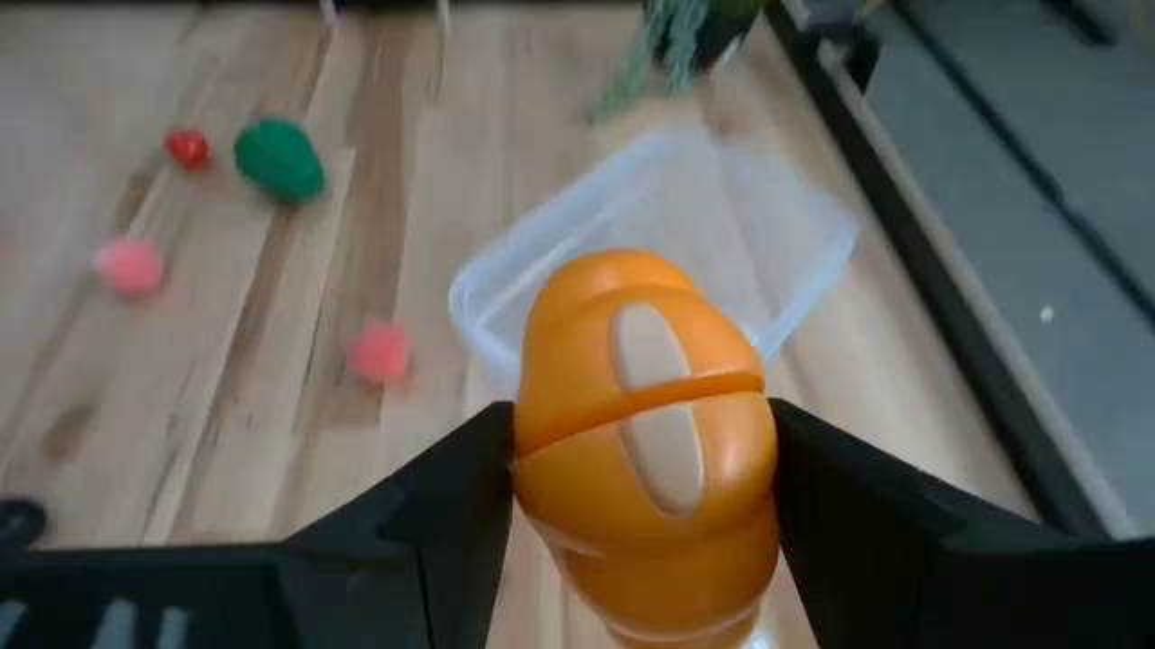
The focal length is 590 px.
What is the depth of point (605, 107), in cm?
46.5
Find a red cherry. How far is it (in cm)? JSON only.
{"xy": [186, 143], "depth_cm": 39.6}
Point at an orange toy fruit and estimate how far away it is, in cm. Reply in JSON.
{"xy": [643, 422], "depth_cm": 8.0}
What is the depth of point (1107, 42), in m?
2.38
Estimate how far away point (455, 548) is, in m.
0.07
